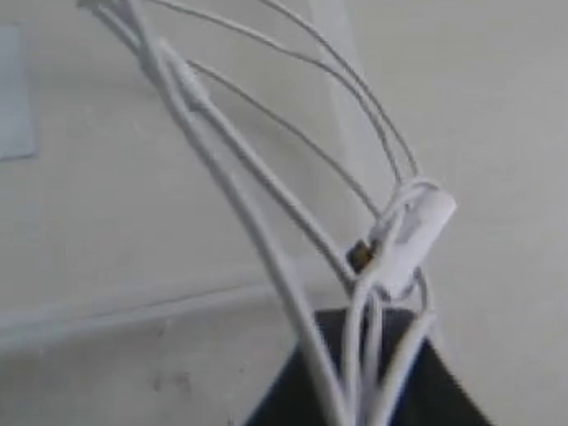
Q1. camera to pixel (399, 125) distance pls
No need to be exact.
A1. It's about 21 cm away.

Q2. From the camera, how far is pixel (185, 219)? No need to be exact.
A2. About 18 cm from the camera.

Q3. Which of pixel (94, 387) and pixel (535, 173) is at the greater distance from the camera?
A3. Pixel (535, 173) sits farther back.

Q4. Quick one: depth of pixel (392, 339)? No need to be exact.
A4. It's roughly 10 cm from the lens.

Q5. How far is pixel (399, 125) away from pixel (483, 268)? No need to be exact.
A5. Estimated: 4 cm.

